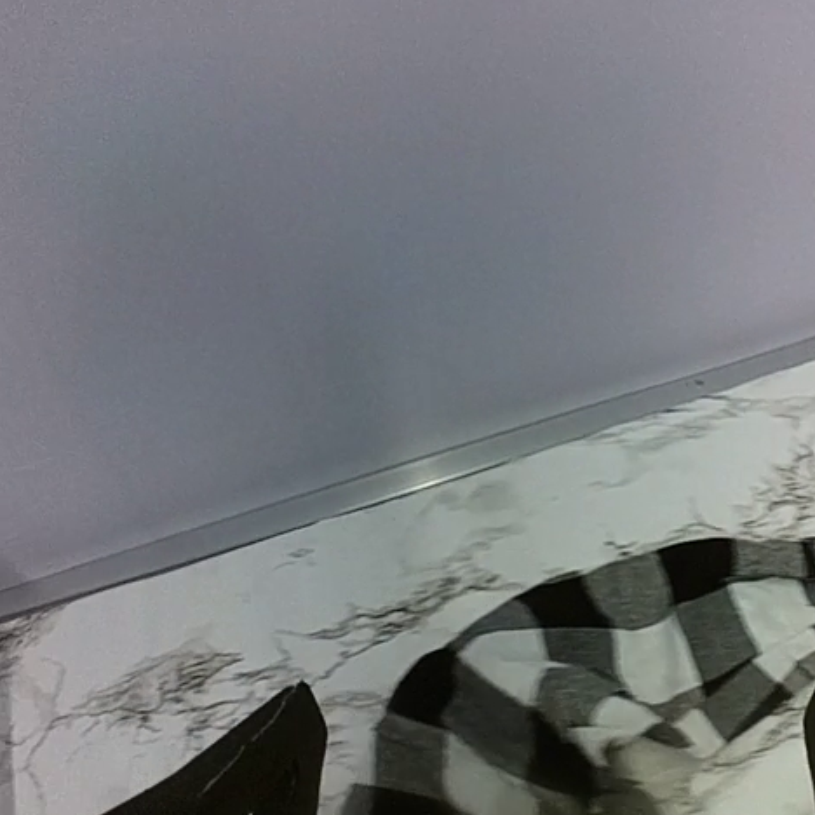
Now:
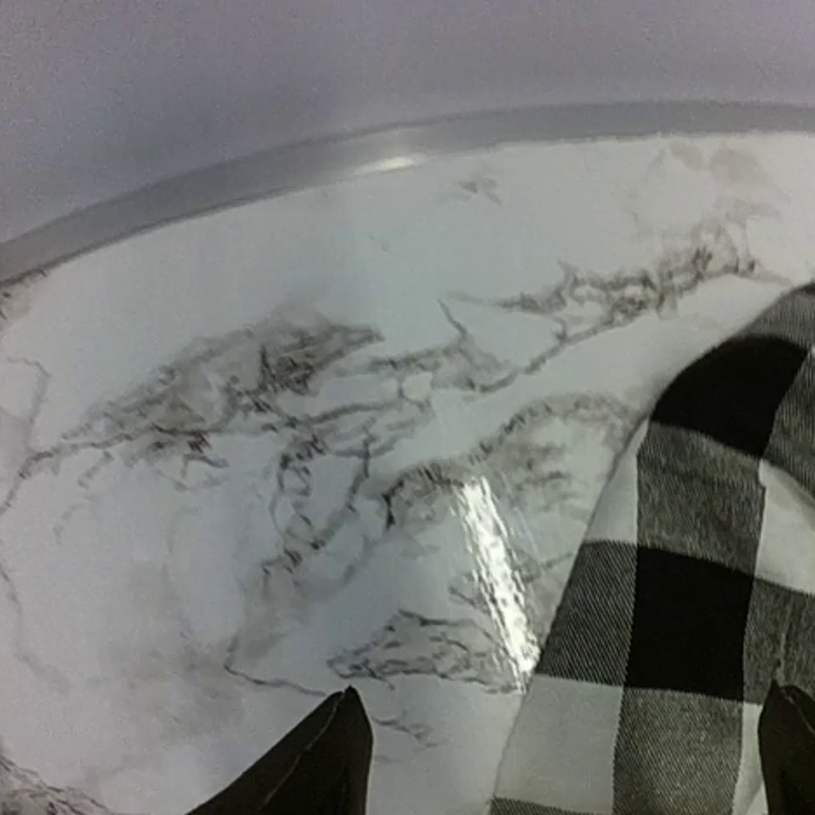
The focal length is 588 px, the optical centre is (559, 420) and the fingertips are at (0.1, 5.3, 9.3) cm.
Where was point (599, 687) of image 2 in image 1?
out of view
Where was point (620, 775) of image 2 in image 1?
out of view
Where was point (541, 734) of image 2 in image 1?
out of view
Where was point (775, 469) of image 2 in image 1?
[456, 736]
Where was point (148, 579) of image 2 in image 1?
[117, 792]
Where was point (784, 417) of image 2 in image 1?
[455, 700]
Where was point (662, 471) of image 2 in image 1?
[387, 740]
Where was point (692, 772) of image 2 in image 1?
out of view
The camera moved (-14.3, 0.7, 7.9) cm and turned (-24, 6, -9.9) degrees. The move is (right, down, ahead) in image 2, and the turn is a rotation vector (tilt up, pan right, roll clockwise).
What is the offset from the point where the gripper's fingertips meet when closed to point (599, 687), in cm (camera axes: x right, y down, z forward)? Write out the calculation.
Same point in image 1: out of view, so can't triangulate
Depth by eye ≈ 15.2 cm
Right of the camera ≈ 1.1 cm
Down from the camera ≈ 7.4 cm
Offset = (right, down, depth) − fingertips = (1.1, 7.4, 15.2) − (0.1, 5.3, 9.3) = (1.0, 2.1, 5.9) cm
Between the fingers? no
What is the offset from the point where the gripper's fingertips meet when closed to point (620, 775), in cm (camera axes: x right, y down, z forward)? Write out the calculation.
Same point in image 1: out of view, so can't triangulate
Depth by eye ≈ 14.3 cm
Right of the camera ≈ 1.7 cm
Down from the camera ≈ 9.9 cm
Offset = (right, down, depth) − fingertips = (1.7, 9.9, 14.3) − (0.1, 5.3, 9.3) = (1.6, 4.6, 5.0) cm
Between the fingers? no
